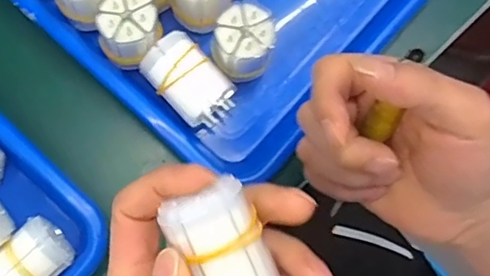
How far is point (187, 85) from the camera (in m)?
0.359
